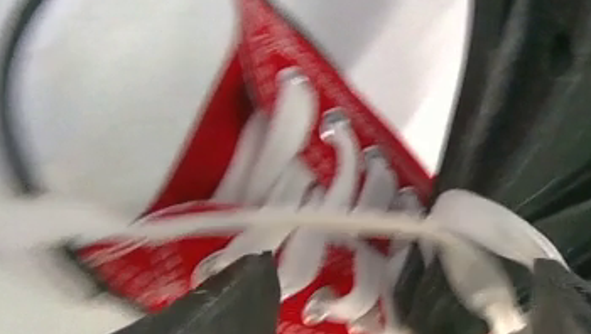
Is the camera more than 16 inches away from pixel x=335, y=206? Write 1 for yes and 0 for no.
0

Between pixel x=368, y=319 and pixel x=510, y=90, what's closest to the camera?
pixel x=510, y=90

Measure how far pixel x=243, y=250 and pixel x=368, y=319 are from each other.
1.6 inches

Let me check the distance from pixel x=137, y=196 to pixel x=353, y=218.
2.1 inches

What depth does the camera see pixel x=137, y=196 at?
5.8 inches

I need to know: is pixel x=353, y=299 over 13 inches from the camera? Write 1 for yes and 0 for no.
0

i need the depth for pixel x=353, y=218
7.0 inches

